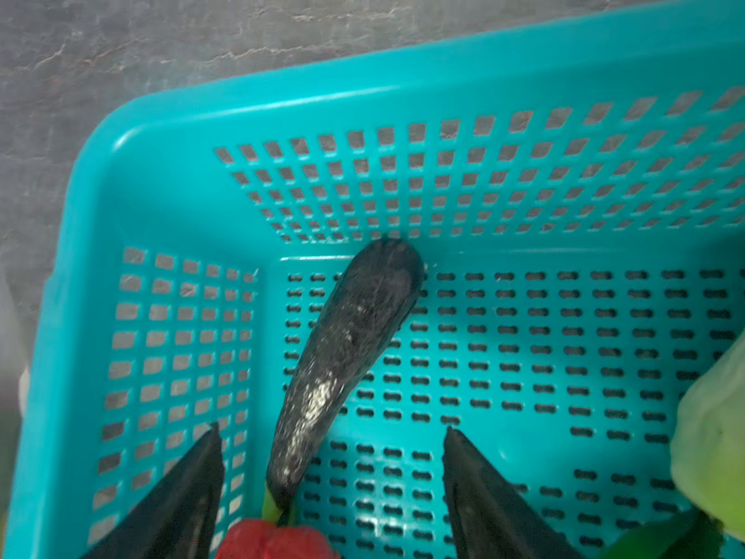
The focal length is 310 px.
Prompt: left/right distance from the fingertips to the teal basket at (316, 73)
No need to be exact.
Response: left by 3 millimetres

Prompt: Compute the distance along the gripper's forward axis from the finger tips to the teal basket at (316, 73). No need to be exact.
Response: roughly 54 millimetres

Prompt: Is the separation between the dark eggplant at (344, 348) and the tool tip below 110 millimetres?
Response: yep

